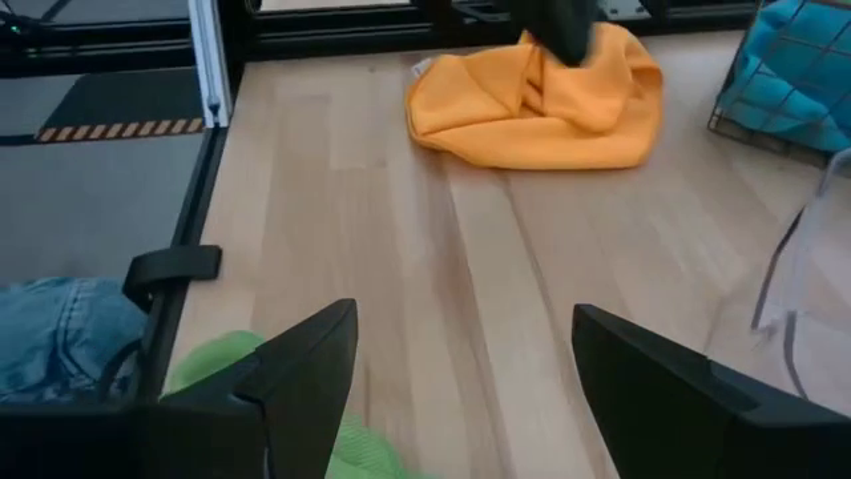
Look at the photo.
- Find the gripper displacement, left-right and up-down in the camera view, that aligns it with the blue towel at (795, 65).
- right: 259 millimetres and up: 66 millimetres
- Would you say the orange cloth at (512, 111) is less than 200 millimetres from the gripper's fingertips? Reply YES or NO.
- NO
- Along the approach axis, how far is the blue towel at (795, 65) ahead of the jaws?
- 242 millimetres
